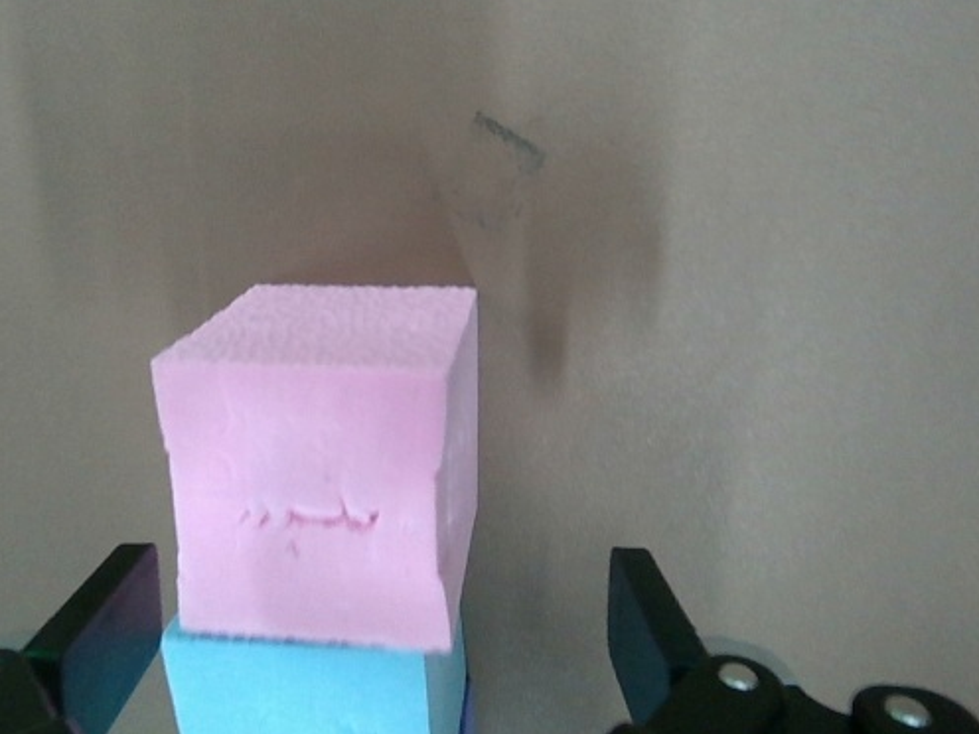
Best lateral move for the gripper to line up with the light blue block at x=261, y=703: left.
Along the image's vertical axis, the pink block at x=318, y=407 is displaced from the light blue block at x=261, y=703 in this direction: up.
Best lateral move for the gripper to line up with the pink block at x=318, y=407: left.
